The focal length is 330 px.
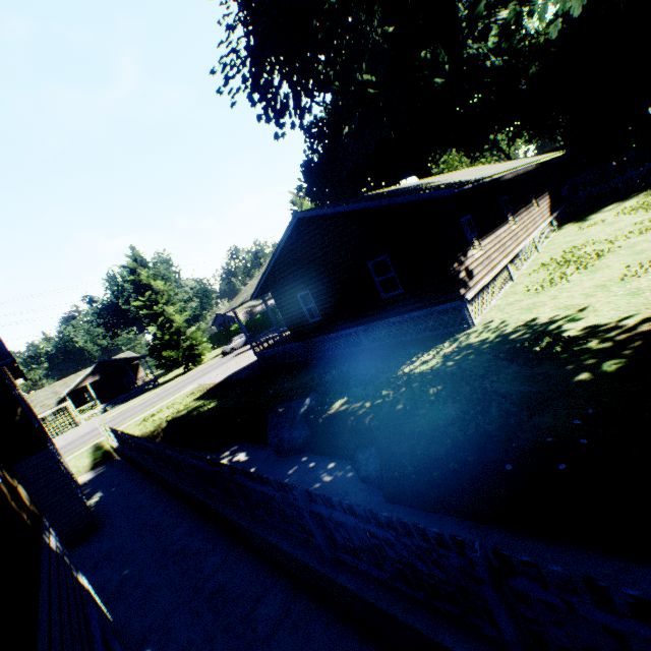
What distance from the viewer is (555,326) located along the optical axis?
28.5 ft

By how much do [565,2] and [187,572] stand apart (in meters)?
20.1

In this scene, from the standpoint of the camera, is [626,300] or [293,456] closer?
[626,300]

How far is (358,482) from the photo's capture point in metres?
7.83

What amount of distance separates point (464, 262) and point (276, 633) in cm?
1129

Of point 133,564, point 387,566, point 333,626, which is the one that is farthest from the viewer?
point 133,564

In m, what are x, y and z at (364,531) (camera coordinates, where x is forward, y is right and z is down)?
(3.82, 0.46, 2.42)

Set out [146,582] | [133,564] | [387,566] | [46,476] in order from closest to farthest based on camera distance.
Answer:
[387,566], [146,582], [133,564], [46,476]

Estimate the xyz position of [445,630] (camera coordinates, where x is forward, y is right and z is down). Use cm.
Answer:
(332, 122, 311)

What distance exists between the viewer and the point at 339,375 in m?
12.9

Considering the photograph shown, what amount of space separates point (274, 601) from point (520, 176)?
21728mm

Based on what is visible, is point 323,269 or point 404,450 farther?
point 323,269

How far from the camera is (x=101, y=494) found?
15562 millimetres

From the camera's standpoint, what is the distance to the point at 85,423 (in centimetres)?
4147

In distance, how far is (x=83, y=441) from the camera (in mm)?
27203

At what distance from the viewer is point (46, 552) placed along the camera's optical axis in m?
3.39

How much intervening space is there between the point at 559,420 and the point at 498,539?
214 centimetres

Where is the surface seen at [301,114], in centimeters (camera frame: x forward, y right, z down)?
(959, -70, -622)

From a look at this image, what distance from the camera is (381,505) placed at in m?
6.80

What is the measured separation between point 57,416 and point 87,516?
42960mm

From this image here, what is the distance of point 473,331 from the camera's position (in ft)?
36.2

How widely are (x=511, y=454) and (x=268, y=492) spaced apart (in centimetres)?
400

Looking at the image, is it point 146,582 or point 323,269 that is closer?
point 146,582
